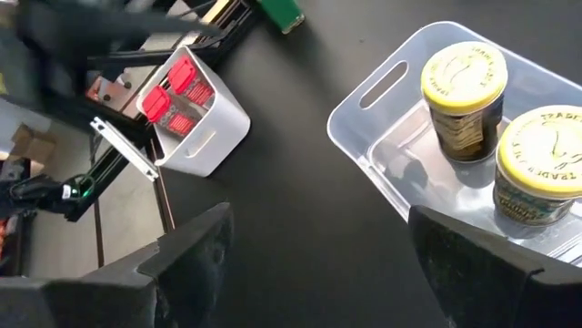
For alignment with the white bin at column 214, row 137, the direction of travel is left.
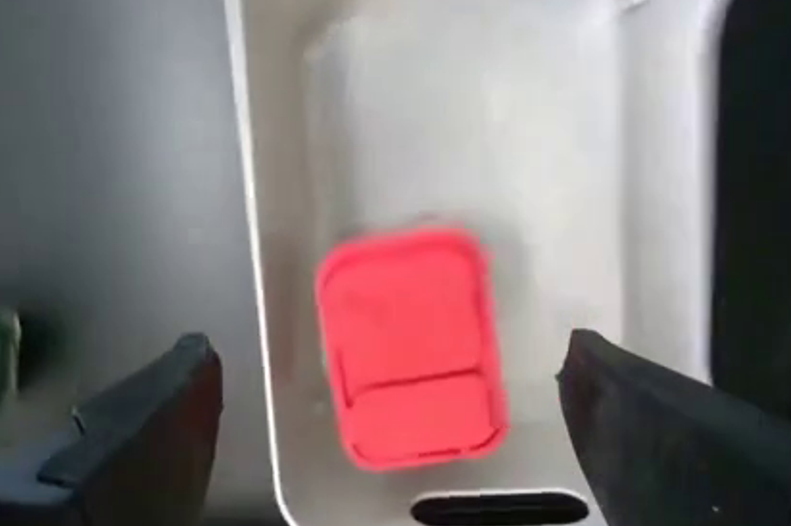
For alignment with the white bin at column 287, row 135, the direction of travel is left.
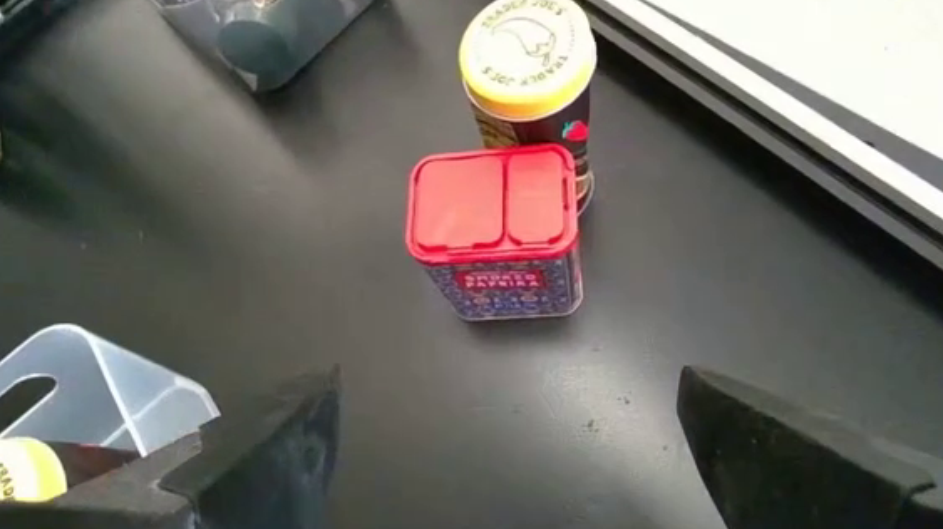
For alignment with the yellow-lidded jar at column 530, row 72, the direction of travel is right.
